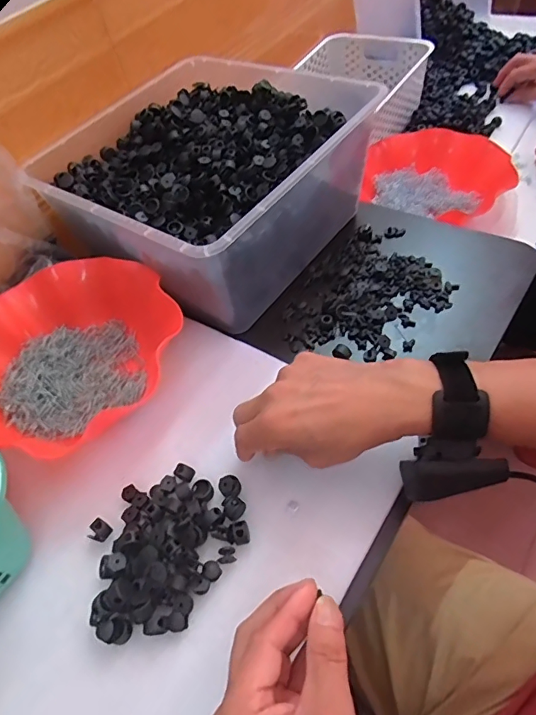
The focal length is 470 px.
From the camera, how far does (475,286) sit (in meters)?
0.495

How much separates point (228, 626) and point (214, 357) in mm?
246

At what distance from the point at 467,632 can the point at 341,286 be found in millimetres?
351

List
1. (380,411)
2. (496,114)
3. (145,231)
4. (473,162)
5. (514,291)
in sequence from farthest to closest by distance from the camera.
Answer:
(496,114) > (473,162) > (514,291) > (145,231) > (380,411)

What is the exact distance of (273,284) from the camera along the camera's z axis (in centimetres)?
51.3

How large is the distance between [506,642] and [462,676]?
0.048 meters

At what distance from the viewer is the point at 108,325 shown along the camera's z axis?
0.514m

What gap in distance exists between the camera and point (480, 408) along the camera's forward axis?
1.034 feet

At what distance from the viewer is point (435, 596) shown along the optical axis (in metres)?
0.456

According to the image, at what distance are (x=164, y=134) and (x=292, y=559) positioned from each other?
1.602ft

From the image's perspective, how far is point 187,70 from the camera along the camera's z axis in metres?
0.619

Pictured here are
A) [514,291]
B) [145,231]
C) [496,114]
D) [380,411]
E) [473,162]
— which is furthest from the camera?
[496,114]

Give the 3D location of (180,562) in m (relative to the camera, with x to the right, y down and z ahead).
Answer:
(-0.066, 0.154, 0.356)

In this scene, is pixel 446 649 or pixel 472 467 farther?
pixel 446 649

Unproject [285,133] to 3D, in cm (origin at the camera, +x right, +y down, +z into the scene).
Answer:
(2.0, -25.6, 54.2)

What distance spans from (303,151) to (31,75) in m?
0.296

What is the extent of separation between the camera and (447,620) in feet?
1.412

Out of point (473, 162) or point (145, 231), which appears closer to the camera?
point (145, 231)

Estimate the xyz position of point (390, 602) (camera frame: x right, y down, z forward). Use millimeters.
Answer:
(123, 247, 478)

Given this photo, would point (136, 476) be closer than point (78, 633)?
No

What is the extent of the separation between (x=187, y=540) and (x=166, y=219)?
31.9 centimetres

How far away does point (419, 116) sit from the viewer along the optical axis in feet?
2.755

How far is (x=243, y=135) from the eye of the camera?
547mm
